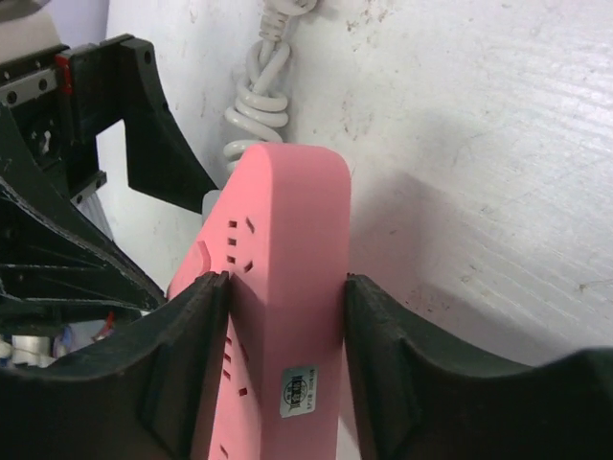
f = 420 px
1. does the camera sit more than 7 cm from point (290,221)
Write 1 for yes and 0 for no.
1
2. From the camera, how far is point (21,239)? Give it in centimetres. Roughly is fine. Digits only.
20
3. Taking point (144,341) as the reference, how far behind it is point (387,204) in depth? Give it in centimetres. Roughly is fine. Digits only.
10
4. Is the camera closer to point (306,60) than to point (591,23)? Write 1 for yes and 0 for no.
0
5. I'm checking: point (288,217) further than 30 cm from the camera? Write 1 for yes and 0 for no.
0
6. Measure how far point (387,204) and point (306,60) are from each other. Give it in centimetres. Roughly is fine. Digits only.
10
